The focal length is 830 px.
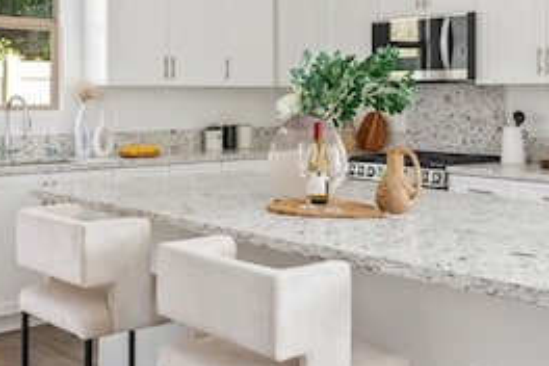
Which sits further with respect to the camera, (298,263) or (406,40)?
(406,40)

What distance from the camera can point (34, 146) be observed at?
17.1ft

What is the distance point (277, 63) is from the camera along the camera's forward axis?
20.4ft

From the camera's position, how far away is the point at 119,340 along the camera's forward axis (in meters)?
3.56

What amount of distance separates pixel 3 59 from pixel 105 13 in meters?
0.71

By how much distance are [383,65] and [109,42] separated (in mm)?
2888

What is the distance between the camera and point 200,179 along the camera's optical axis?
11.9 ft

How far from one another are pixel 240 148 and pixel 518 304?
13.8 feet

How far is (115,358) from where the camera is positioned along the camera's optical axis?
11.8ft

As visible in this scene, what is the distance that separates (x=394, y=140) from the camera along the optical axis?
19.4 feet

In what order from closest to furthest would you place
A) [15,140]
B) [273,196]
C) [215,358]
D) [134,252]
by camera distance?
1. [215,358]
2. [134,252]
3. [273,196]
4. [15,140]

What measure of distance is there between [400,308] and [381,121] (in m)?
3.32

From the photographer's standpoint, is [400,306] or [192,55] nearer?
[400,306]

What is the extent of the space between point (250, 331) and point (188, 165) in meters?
3.56

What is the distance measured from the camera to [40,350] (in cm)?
424

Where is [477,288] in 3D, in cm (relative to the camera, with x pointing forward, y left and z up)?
(182, -42, -22)

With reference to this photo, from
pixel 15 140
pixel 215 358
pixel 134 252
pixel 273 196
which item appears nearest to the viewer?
pixel 215 358

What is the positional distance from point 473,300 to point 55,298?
1309 millimetres

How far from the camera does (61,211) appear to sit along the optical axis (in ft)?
9.71

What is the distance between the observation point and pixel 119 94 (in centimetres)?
562

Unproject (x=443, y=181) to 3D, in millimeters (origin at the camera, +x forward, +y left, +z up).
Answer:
(4733, -931, 11)

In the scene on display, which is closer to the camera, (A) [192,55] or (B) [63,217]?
(B) [63,217]

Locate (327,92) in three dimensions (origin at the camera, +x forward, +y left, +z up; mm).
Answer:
(2847, -176, 309)
